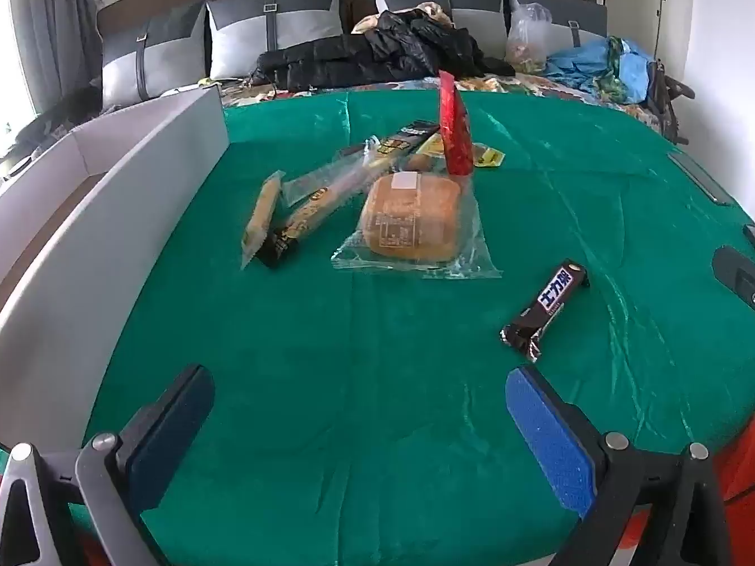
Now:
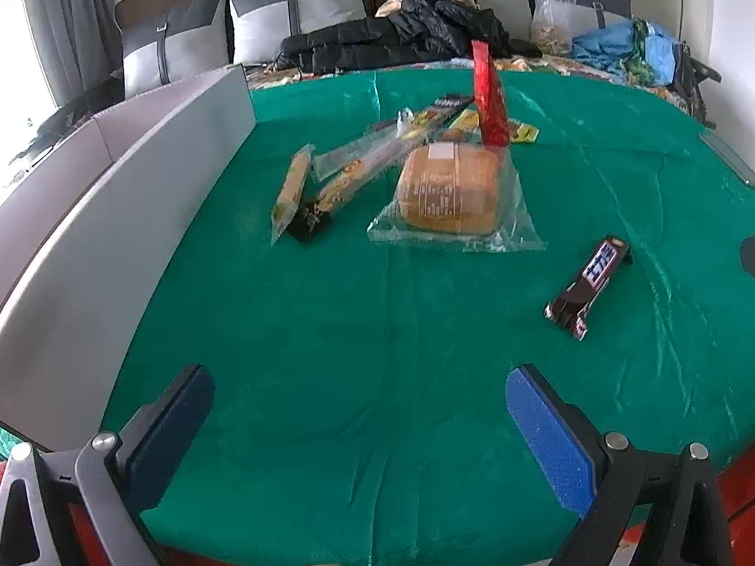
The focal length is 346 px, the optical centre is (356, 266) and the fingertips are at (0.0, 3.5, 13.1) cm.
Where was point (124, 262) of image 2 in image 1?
[103, 285]
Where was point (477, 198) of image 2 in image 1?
[436, 229]
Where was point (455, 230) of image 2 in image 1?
[415, 259]
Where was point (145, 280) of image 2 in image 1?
[121, 303]
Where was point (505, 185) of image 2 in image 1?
[465, 214]
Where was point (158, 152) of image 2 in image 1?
[136, 177]
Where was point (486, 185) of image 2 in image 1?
[445, 216]
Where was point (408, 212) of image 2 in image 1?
[370, 242]
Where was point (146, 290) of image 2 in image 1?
[122, 313]
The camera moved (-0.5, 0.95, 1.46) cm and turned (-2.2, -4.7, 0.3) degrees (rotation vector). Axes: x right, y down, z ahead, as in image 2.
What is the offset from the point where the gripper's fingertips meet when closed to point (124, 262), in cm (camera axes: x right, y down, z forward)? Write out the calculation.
Match in image 1: (103, 285)
Lens distortion: too large to triangulate
Depth ≈ 21.8 cm
Right of the camera ≈ -17.4 cm
Down from the camera ≈ -0.3 cm
From the fingertips = (right, down, depth) - fingertips = (-17.4, -0.3, 21.8) - (0.0, 3.5, 13.1) = (-17.4, -3.8, 8.7) cm
If I closed now, would that point be between the fingertips? no
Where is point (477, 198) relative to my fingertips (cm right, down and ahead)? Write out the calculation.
Match in image 1: (436, 229)
Lens distortion: too large to triangulate
Depth ≈ 21.5 cm
Right of the camera ≈ 8.0 cm
Down from the camera ≈ -4.5 cm
From the fingertips = (right, down, depth) - fingertips = (8.0, -4.5, 21.5) - (0.0, 3.5, 13.1) = (8.0, -8.0, 8.4) cm
If I closed now, would that point be between the fingertips? no
